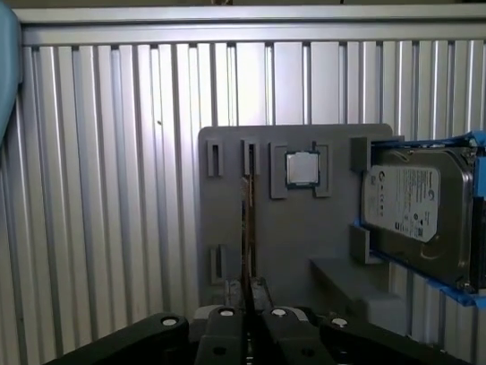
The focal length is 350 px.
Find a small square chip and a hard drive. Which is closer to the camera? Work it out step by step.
Small square chip: at (301, 169), depth ≈ 35.9 cm
Hard drive: at (415, 213), depth ≈ 28.4 cm
Comparison: 28.4 < 35.9
Answer: hard drive
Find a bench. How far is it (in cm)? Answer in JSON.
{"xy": [112, 195], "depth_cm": 37.2}
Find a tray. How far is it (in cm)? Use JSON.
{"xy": [326, 222], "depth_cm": 37.7}
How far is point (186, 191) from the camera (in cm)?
37.5
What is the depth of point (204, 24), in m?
0.361
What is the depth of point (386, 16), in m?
0.364
